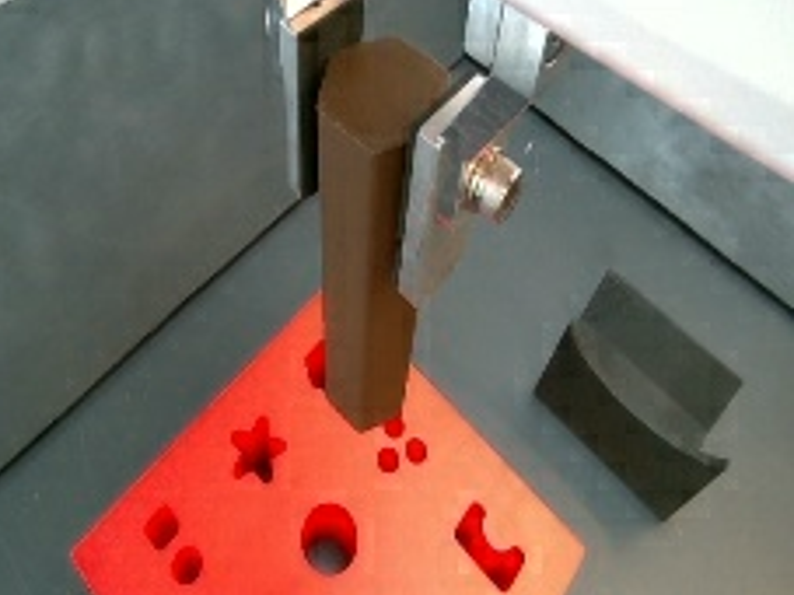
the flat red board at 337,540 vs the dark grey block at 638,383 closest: flat red board
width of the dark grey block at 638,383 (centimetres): 14.8
